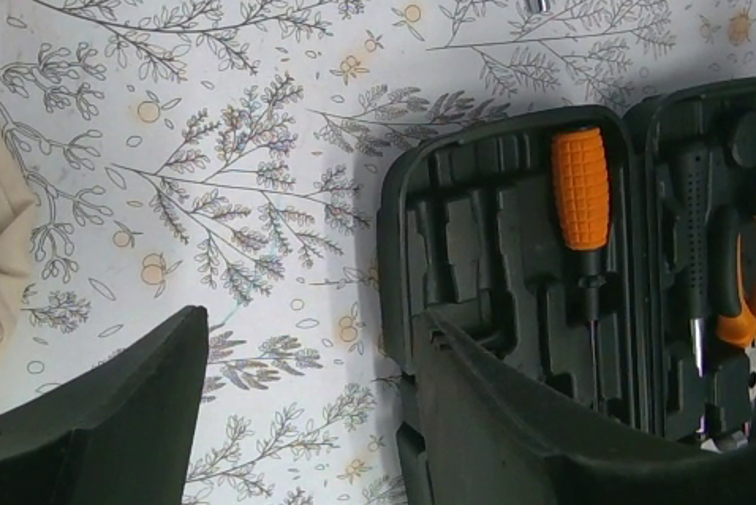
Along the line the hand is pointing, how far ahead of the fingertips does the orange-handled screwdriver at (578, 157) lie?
14.6 cm

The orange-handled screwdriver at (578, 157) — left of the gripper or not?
No

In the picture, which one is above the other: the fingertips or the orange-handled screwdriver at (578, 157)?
The orange-handled screwdriver at (578, 157)

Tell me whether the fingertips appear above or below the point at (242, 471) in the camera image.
Above

